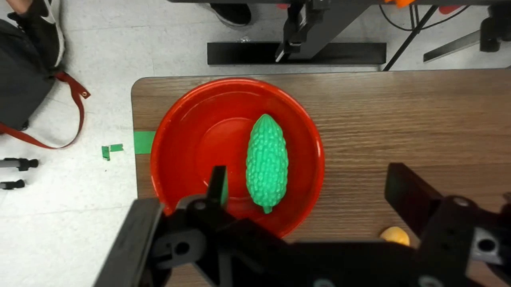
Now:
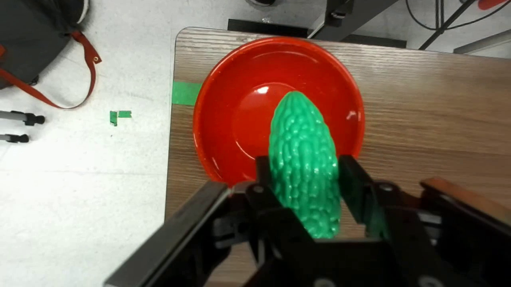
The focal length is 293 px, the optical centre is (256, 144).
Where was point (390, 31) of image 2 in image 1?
[369, 35]
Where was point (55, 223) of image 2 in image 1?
[59, 263]
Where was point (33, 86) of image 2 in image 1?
[24, 131]
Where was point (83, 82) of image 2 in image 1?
[72, 121]
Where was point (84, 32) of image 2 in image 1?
[68, 72]
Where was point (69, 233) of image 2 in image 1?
[74, 272]
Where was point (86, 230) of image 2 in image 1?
[91, 267]
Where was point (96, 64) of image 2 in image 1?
[84, 100]
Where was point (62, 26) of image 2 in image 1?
[46, 69]
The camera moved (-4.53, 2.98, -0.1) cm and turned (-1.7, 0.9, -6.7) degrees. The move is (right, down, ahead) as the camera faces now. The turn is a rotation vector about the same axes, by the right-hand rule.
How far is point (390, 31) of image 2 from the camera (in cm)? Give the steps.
Match in image 1: (369, 35)
Lens distortion: small
Without the rotation = (369, 35) rotated by (1.7, -0.9, 6.7) degrees = (377, 40)
Shift in x = 377 − 390 = -13 px
Pixels from centre = 377 − 256 = 121 px
Depth = (focal length × move right − pixels from centre × move ahead) ÷ shift = (293 × (-4.53) − 121 × (-0.1)) ÷ (-13) = (-1327.29 − (-12.1)) ÷ (-13) = -1315.19 ÷ (-13) = 101.2 cm
